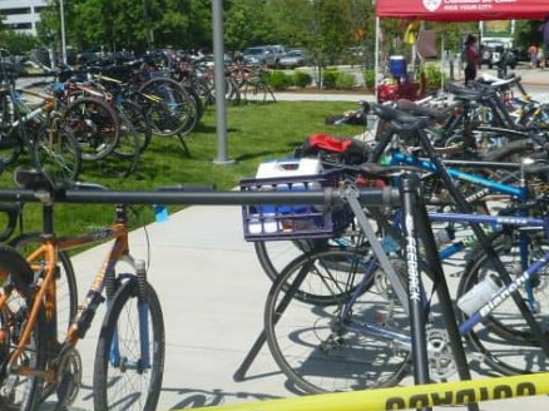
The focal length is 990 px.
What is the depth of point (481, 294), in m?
3.977
